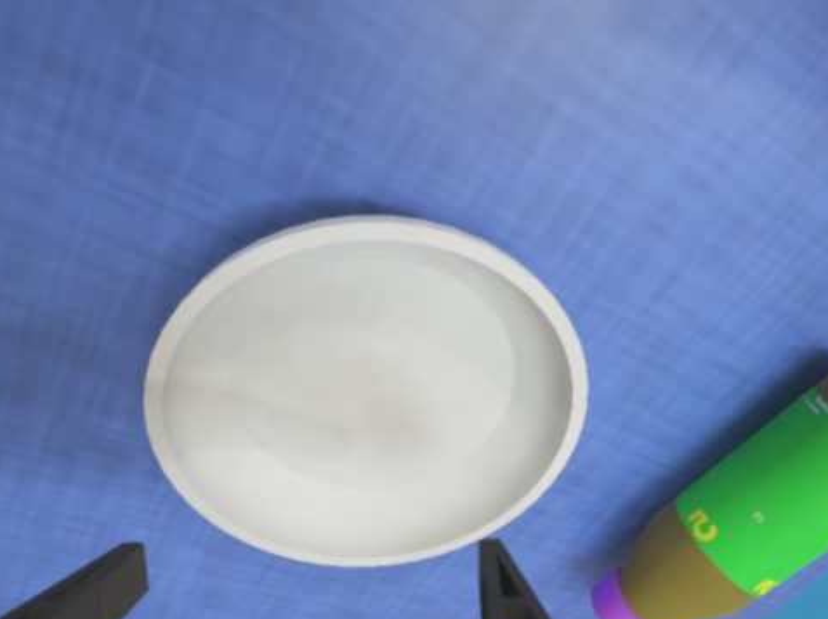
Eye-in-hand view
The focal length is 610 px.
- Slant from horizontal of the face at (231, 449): 36 deg
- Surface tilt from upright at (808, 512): 56 deg
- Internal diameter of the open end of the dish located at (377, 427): 5 inches
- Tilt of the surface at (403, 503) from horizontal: 36 deg
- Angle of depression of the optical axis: 60 deg
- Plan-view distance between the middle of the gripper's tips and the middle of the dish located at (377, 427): 1 inch
